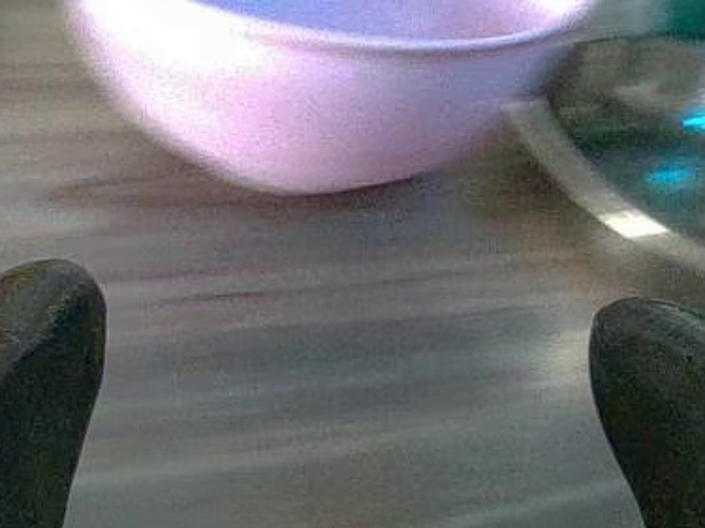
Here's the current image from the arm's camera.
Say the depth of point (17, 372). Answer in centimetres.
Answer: Approximately 7.0 cm.
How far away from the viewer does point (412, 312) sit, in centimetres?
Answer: Approximately 19.1 cm.
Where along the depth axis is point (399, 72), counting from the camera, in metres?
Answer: Approximately 0.161 m.
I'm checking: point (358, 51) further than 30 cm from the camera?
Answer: No.
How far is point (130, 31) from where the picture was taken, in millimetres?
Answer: Approximately 166 mm.
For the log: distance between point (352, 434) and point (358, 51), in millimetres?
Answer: Approximately 78 mm.
